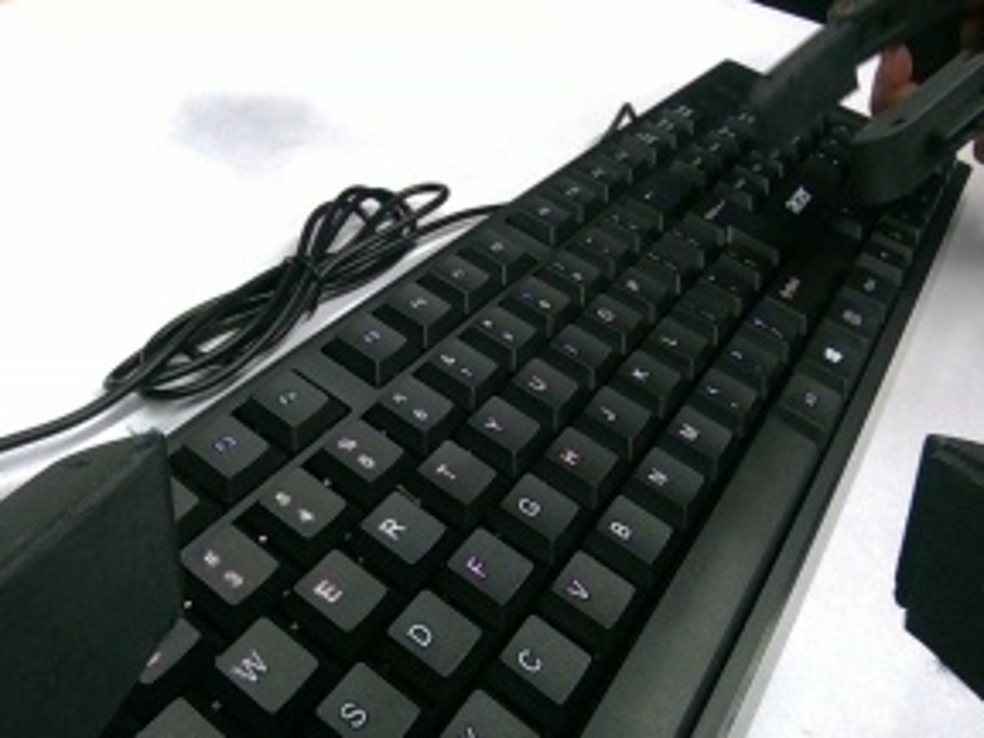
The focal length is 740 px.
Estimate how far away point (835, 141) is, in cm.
32.6
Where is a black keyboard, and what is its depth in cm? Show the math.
Location: (503, 490)
Endpoints: (256, 378), (780, 605)
Size in pixels = √((780 - 256)² + (605 - 378)²) = 571 px
Real size ≈ 13.1 cm
Distance from the camera = focal length · real size / size in pixels = 740 · 13.1 / 571 = 17.0 cm
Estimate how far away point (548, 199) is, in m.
0.251
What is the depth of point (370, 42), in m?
0.370
